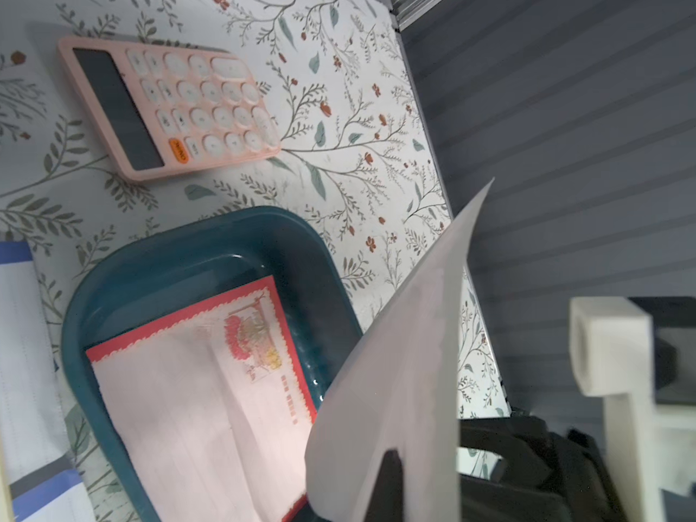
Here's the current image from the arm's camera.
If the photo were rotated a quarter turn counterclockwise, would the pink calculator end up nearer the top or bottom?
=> bottom
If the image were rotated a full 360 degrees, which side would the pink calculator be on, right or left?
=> left
